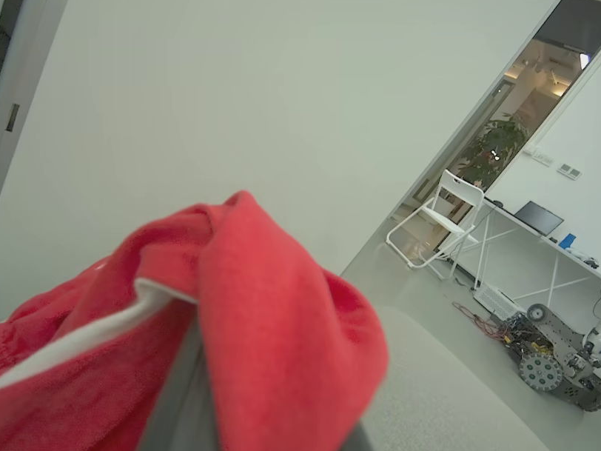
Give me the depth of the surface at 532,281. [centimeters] The depth of the surface at 532,281 is 323.6 centimeters.
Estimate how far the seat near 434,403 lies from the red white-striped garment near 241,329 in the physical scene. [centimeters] The Euclidean distance from the red white-striped garment near 241,329 to the seat near 434,403 measures 66.9 centimeters.
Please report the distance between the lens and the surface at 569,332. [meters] The estimated depth of the surface at 569,332 from the camera is 2.465 meters.
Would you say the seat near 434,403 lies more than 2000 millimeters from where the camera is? No.
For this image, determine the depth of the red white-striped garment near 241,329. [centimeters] In camera coordinates, the red white-striped garment near 241,329 has a depth of 6.7 centimeters.
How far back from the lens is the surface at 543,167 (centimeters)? The depth of the surface at 543,167 is 334.9 centimeters.
